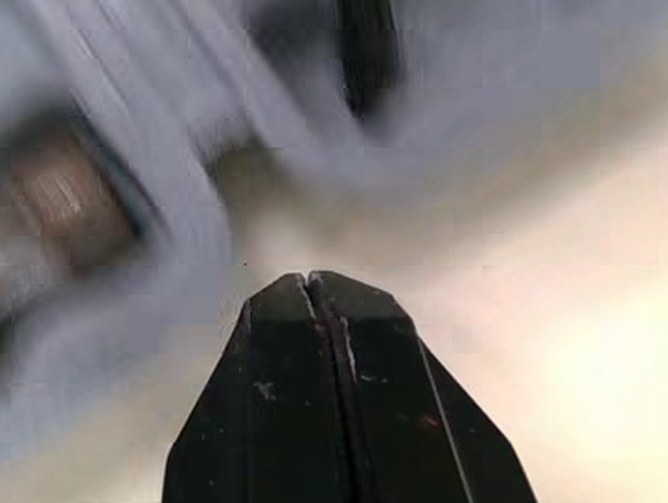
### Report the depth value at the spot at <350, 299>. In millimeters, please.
84 millimeters

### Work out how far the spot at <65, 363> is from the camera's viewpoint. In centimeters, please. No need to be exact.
10 centimeters

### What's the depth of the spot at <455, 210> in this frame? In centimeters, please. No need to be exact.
11 centimeters

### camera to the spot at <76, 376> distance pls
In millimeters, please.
96 millimeters

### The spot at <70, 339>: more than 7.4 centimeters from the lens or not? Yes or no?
yes

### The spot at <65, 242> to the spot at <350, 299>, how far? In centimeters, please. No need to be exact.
4 centimeters

